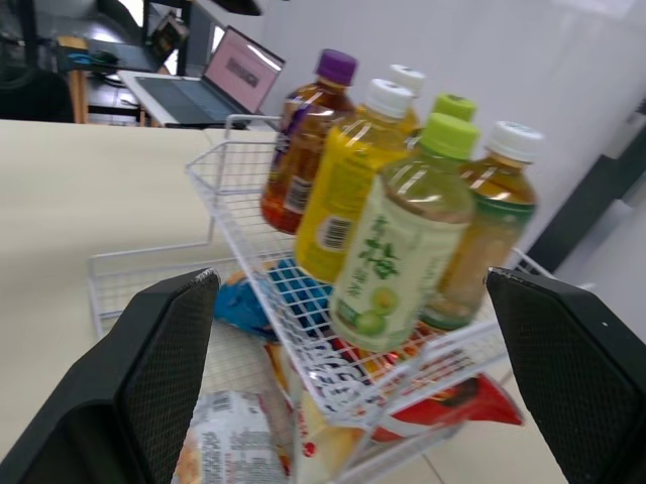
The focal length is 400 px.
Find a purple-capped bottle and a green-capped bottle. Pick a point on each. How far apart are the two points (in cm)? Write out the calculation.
Purple-capped bottle: pixel (313, 108), depth ≈ 29.2 cm
Green-capped bottle: pixel (416, 217), depth ≈ 20.5 cm
Offset across the image ≈ 10.3 cm
Depth offset = 29.2 - 20.5 = 8.7 cm
Total distance = sqrt(offset across the image^2 + depth offset^2) = sqrt(10.3^2 + 8.7^2) = 13.5 cm
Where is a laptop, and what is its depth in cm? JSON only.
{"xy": [240, 73], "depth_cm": 123.6}
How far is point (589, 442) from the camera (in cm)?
6.6
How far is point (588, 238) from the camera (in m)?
0.713
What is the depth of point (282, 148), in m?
0.312
